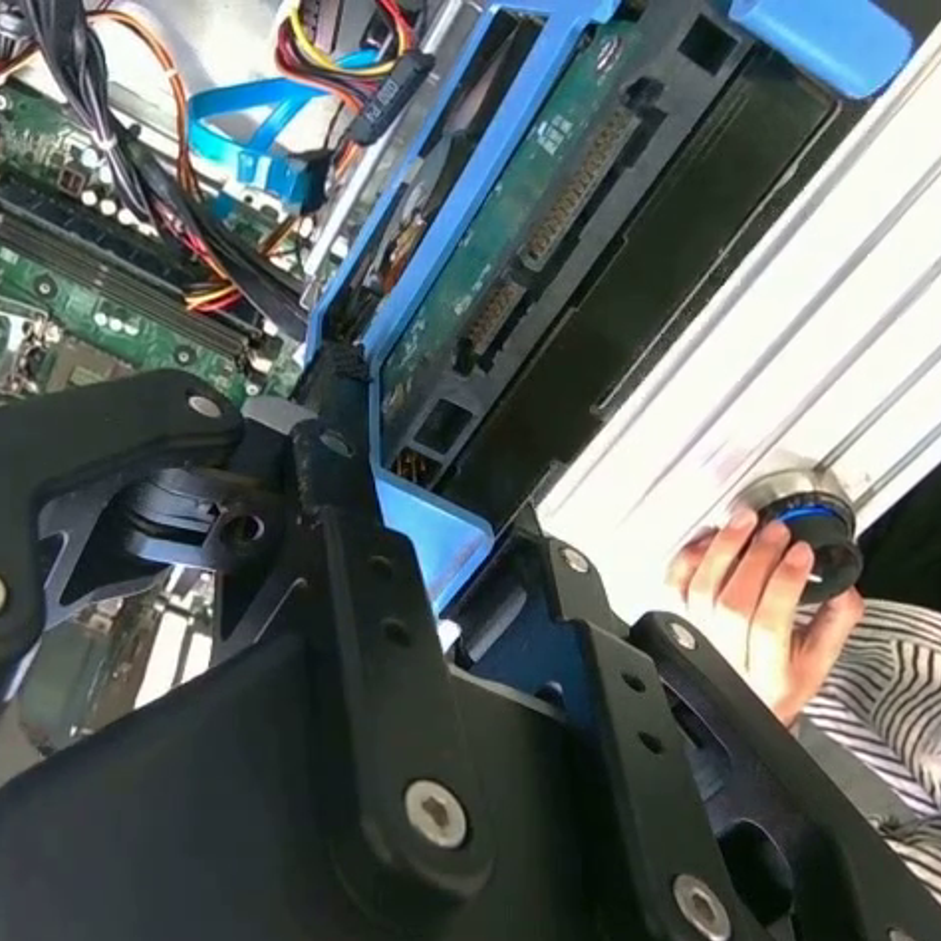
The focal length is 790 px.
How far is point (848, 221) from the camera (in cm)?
38.6
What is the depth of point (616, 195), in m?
0.106
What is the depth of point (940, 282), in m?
0.401
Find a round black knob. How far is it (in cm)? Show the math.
Pixel: (820, 517)
Endpoints: (794, 495), (844, 589)
Size in the image = sqrt((844 - 794)^2 + (589 - 495)^2) = 106 px
True size: about 5.9 cm
Depth = focal length * true size / size in the image = 790 * 5.9 / 106 = 44.0 cm
